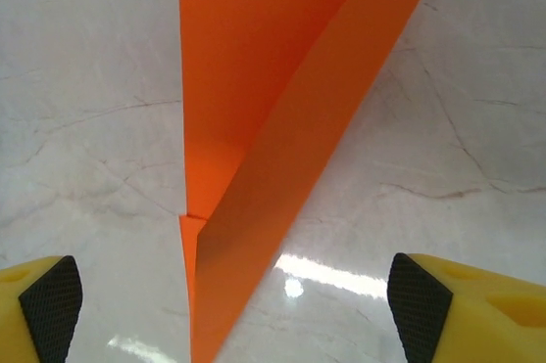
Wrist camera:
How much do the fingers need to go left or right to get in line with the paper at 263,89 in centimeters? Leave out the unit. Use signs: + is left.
-1.1
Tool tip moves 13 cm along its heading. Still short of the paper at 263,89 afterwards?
no
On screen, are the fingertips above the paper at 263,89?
no
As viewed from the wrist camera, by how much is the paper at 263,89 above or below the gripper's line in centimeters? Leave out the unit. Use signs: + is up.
+2.2
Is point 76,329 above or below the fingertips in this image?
below
